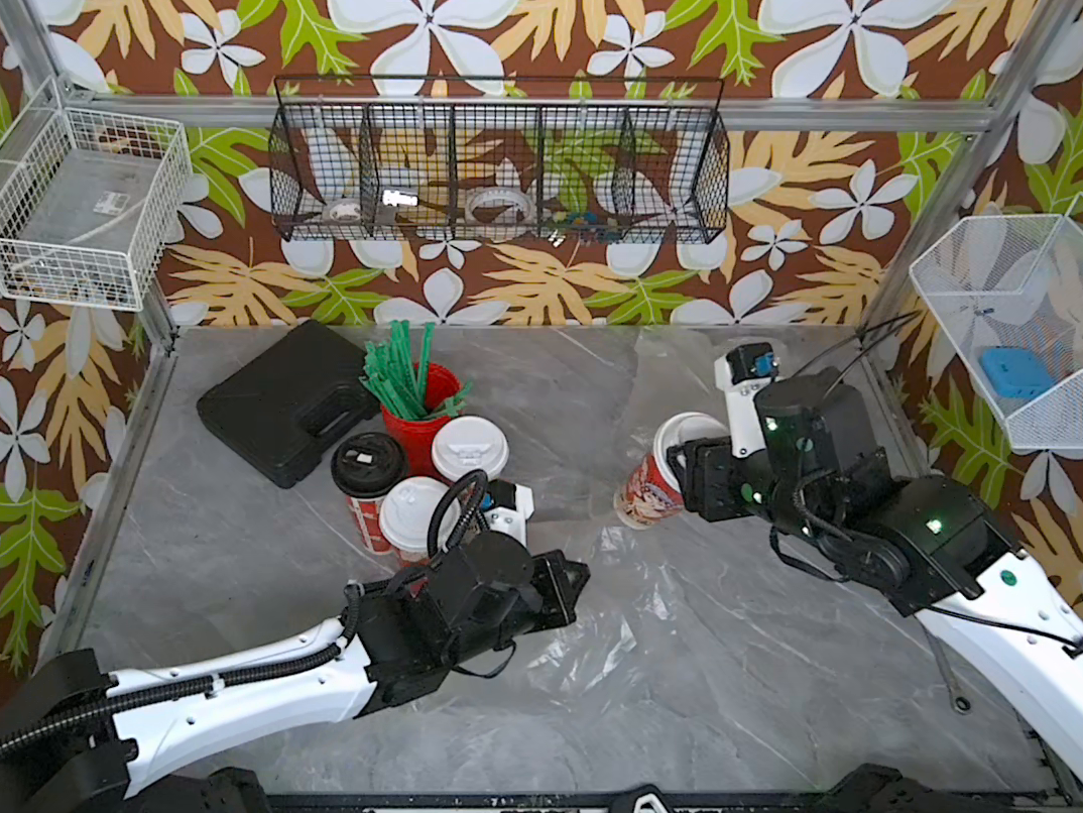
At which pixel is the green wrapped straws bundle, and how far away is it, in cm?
(397, 367), 96.2 cm
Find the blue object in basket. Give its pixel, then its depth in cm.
(1013, 368), 82.2 cm
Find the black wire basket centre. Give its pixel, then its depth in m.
(402, 158), 1.011 m
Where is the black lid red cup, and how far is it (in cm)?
(366, 463), 84.9 cm
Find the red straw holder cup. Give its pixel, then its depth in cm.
(410, 440), 87.8 cm
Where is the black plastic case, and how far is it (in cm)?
(290, 400), 107.3 cm
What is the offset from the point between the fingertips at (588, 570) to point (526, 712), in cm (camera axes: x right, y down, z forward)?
-6.5, 14.2, -1.3
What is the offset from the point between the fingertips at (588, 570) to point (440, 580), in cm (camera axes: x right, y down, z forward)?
-14.4, -3.2, -18.0
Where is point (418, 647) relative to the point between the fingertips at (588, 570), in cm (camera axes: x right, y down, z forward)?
-16.1, 2.2, -17.5
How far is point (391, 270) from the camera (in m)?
1.188
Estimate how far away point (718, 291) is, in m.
1.213
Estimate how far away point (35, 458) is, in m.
0.916
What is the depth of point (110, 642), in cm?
89.5
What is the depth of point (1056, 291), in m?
0.864
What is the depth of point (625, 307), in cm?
124.3
